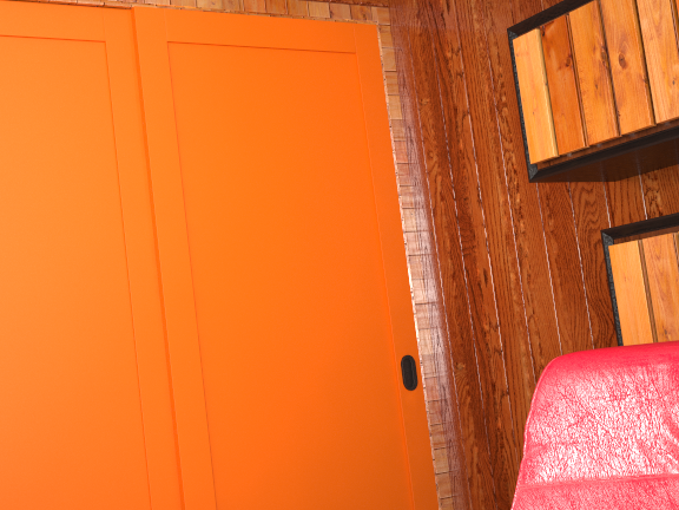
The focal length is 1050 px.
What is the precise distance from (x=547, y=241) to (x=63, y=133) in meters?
1.38

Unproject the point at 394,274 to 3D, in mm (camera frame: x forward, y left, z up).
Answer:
(3370, -174, -62)

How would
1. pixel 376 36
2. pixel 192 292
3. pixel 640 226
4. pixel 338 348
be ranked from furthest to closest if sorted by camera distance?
1. pixel 376 36
2. pixel 338 348
3. pixel 192 292
4. pixel 640 226

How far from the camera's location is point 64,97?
2891 millimetres

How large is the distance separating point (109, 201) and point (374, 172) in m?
0.90

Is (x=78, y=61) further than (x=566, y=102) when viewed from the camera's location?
Yes

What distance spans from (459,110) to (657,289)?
1.15 meters

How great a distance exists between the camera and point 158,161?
298 centimetres

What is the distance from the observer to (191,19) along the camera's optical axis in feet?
10.2

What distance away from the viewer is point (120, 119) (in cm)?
296

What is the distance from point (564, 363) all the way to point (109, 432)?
1.78m

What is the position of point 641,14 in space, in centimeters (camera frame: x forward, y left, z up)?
(226, -64, 51)

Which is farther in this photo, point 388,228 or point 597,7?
point 388,228

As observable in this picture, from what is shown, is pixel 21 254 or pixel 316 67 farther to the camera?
pixel 316 67

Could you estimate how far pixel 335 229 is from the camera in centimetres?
329

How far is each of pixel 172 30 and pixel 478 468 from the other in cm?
162

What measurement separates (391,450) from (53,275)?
1188 mm

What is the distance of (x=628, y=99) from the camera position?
2295 mm

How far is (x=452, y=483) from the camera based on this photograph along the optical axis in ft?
11.0

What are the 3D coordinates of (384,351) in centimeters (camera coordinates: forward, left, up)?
(332, -14, -30)

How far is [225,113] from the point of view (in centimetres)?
313

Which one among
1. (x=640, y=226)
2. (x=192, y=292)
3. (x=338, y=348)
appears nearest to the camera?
(x=640, y=226)

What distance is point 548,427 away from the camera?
1.30 m
